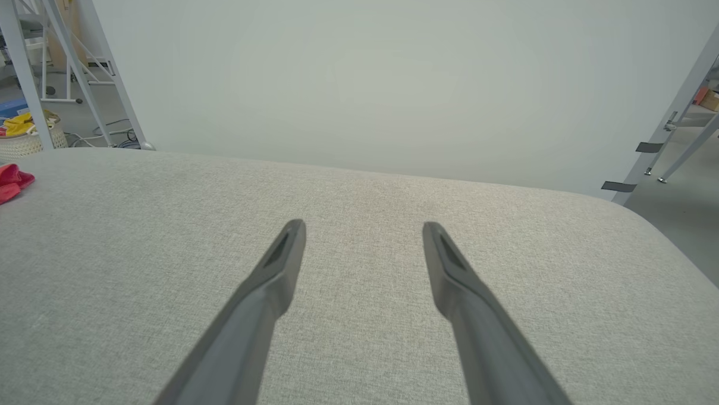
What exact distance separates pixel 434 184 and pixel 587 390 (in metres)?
0.29

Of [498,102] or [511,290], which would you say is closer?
[511,290]

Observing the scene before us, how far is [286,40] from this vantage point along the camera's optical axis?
0.57m

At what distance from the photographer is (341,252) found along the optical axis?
0.997ft

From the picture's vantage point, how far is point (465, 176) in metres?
0.67

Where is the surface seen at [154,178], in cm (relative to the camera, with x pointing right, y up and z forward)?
(-29.6, 3.4, 41.0)

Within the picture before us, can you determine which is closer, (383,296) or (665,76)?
(383,296)

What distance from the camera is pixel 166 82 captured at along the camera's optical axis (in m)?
0.67

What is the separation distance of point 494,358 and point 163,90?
33.74 inches

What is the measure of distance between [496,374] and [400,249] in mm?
254

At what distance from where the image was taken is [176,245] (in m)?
0.30

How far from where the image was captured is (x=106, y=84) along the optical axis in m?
2.11

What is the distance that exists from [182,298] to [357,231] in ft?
0.59

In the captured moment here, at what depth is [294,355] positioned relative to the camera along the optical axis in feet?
0.72

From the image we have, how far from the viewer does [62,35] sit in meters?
1.06

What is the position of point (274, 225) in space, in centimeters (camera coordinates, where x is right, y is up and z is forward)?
(-9.7, -2.6, 33.2)

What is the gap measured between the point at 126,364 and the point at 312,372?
13.9 cm

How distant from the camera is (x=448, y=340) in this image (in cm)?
23.3

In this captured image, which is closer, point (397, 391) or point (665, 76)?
point (397, 391)

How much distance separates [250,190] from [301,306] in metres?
0.20

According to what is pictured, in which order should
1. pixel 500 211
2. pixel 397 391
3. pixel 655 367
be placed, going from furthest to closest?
1. pixel 500 211
2. pixel 655 367
3. pixel 397 391

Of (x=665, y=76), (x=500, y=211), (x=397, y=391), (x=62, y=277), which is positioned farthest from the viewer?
(x=665, y=76)

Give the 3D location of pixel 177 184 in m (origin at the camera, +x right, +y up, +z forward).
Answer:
(-0.253, 0.024, 0.397)
